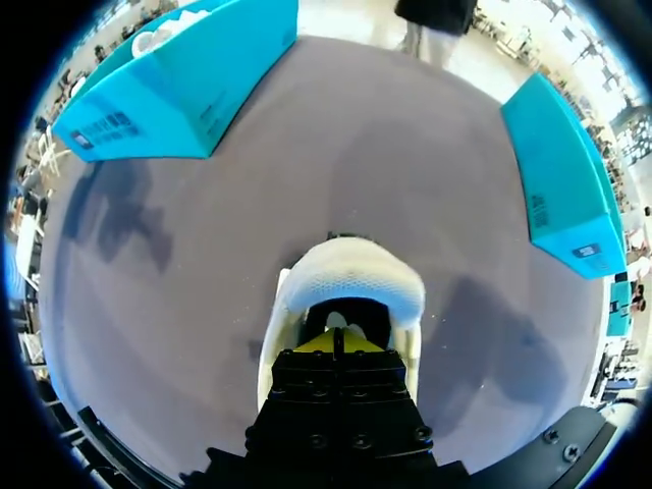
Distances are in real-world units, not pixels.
- pixel (284, 80) / pixel (505, 268) distance: 0.367 m
- camera depth of pixel (325, 132): 0.199 m
- lens-to-pixel (284, 80) distance: 0.212 m
- distant one of pixel (505, 268), pixel (394, 77): pixel (394, 77)
- distance pixel (325, 132) to pixel (394, 77): 0.174 m
- range to pixel (507, 326): 0.187 m
- pixel (433, 126) depth (from camera): 0.224 m
- pixel (279, 199) camera range: 0.180 m
